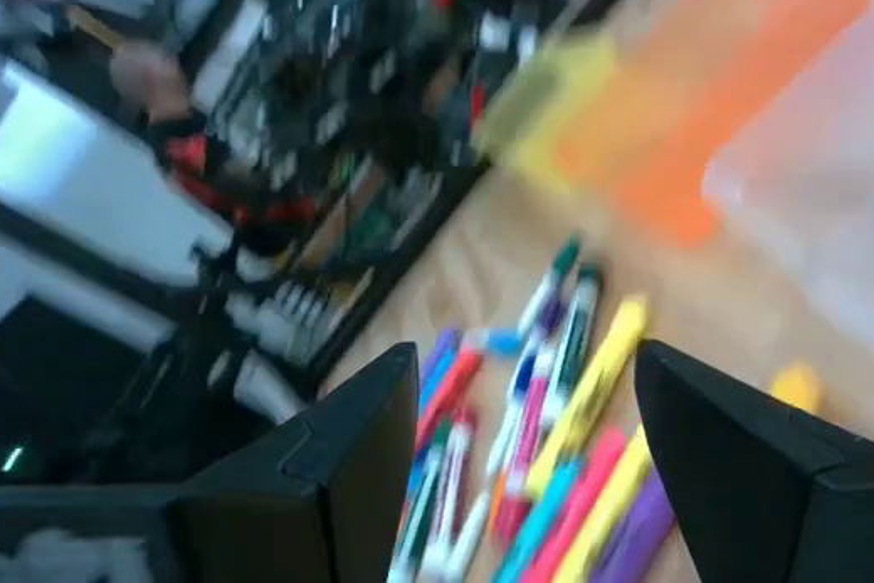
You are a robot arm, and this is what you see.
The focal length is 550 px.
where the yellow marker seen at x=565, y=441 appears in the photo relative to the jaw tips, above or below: Below
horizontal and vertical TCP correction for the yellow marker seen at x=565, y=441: Right by 3.4 centimetres, then down by 13.5 centimetres
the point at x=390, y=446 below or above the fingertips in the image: Below
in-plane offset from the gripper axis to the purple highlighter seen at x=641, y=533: Right by 5.5 centimetres, then down by 12.7 centimetres
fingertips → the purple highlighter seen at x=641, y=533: 16.1 centimetres
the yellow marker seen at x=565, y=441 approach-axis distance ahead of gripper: 15.5 centimetres
